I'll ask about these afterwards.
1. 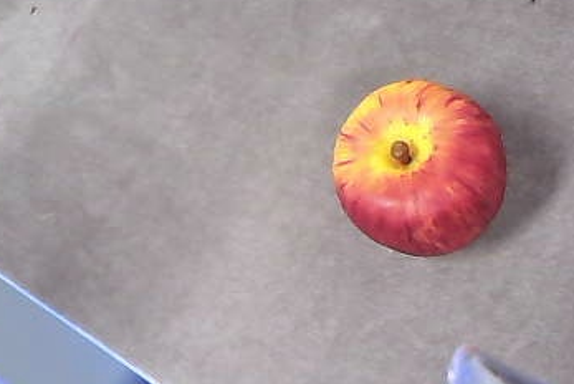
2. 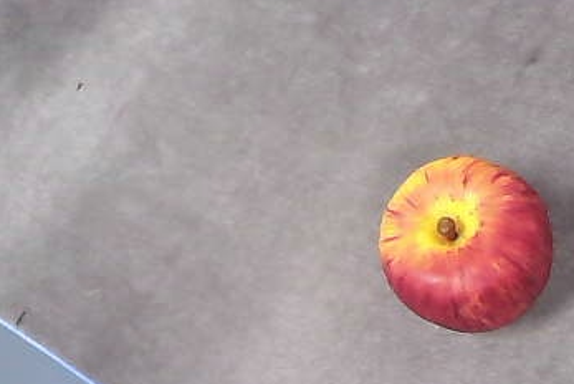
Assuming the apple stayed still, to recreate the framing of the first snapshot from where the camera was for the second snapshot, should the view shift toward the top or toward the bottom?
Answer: toward the bottom
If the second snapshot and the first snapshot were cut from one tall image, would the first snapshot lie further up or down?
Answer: down
